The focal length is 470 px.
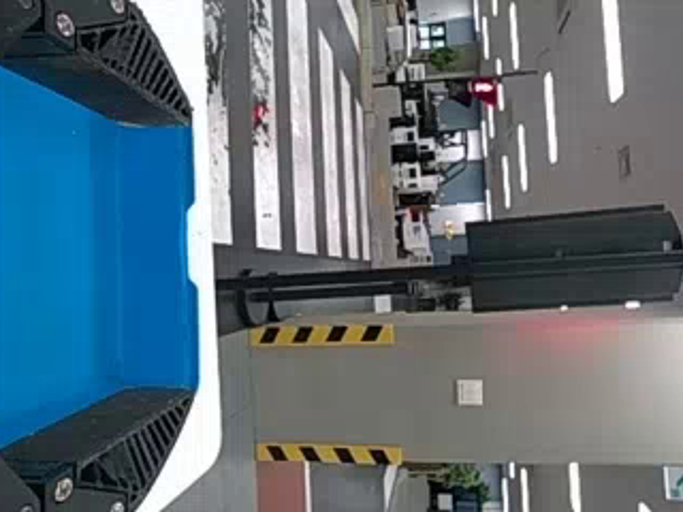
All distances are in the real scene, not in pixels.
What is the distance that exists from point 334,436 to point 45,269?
2287mm

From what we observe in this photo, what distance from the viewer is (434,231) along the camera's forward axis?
9.669 meters

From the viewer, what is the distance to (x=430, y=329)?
237.8 centimetres

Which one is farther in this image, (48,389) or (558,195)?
(558,195)

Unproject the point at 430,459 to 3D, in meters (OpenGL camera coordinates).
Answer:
(0.456, -1.046, -2.354)

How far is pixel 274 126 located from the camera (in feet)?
10.402

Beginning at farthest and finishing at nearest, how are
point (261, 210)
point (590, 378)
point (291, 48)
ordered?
point (291, 48)
point (261, 210)
point (590, 378)

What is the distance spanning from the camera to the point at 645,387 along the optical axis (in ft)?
6.995

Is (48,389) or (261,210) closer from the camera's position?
(48,389)

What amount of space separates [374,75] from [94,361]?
24.494 feet

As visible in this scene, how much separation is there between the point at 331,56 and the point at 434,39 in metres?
4.038

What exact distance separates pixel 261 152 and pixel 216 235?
0.833 m

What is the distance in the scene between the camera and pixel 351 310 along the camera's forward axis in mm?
5235

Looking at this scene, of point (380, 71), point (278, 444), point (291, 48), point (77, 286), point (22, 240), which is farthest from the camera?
point (380, 71)

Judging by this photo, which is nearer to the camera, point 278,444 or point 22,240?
point 22,240

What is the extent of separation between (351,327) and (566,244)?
4.073 feet

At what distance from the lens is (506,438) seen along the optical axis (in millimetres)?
2271

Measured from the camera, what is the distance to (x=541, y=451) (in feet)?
7.324

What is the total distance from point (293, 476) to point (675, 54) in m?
3.807

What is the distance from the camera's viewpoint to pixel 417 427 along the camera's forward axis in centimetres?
237.4

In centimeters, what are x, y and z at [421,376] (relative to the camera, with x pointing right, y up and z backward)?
(41.5, -62.3, -237.9)

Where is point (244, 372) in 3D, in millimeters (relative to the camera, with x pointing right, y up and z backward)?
(-512, -618, -2485)

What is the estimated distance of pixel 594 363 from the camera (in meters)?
2.188
